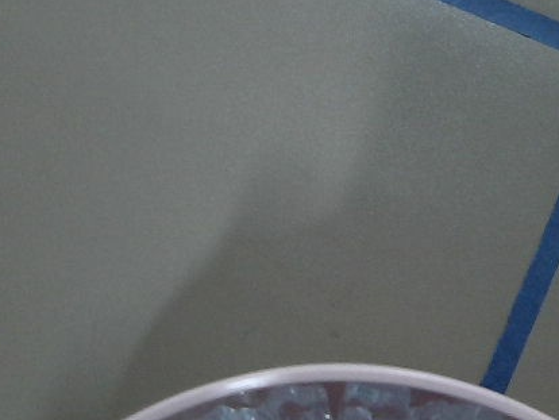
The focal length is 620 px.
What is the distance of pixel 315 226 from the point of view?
24.0cm

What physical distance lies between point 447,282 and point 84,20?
175 millimetres

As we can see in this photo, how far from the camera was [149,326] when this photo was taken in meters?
0.245

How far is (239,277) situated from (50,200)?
0.261ft

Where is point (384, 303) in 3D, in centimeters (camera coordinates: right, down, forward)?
(4.0, 3.6, 23.7)

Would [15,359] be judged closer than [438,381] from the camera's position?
No

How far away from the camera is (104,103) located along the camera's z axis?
0.250 meters

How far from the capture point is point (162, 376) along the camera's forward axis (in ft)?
0.798

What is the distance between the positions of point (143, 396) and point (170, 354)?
0.75 inches

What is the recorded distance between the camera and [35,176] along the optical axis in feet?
0.824

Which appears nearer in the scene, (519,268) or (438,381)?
(438,381)

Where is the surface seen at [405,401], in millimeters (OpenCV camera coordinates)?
(38, 58, 187)

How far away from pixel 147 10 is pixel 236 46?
0.038m

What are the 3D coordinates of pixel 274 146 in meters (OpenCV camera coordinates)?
(-0.002, -0.025, 0.243)

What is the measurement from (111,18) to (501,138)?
0.159m

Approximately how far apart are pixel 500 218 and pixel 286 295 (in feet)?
0.286

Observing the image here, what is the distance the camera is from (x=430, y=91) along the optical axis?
0.238 meters

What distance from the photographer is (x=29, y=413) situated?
247 mm

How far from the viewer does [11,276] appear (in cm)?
25.0

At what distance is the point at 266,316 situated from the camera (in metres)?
0.240
